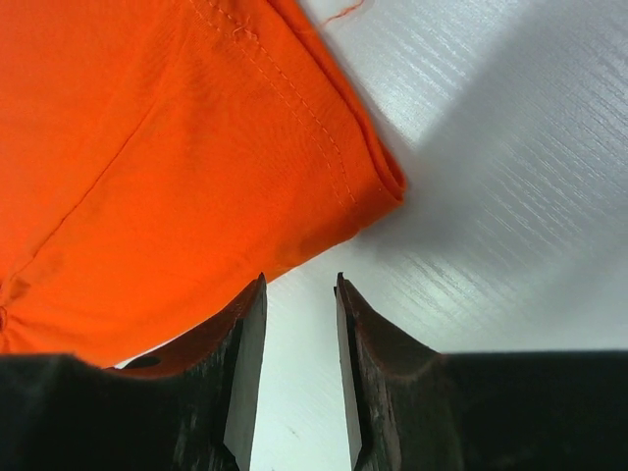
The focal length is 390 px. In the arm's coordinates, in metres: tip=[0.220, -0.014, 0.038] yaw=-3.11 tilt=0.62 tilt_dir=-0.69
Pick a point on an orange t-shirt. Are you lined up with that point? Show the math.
Orange t-shirt: at (190, 147)
Going straight down, the gripper lands at: (331, 257)
Error right in the image ≈ -0.069 m
Error up in the image ≈ 0.042 m
Image right, in the arm's axes = (cos(yaw), sin(yaw)) = (cos(-3.11), sin(-3.11)) = (-1.000, -0.032)
Image up, in the arm's axes = (-sin(yaw), cos(yaw)) = (0.032, -1.000)
Move = error right × image right + error up × image up = -0.069 × (-1.000, -0.032) + 0.042 × (0.032, -1.000) = (0.070, -0.040) m
New position = tip + move = (0.220, -0.014) + (0.070, -0.040) = (0.290, -0.054) m
Distance to move = √(0.070² + (-0.040)²) = 0.081 m
Lined up (within 0.02 m)? 0.081 ≥ 0.02, so no
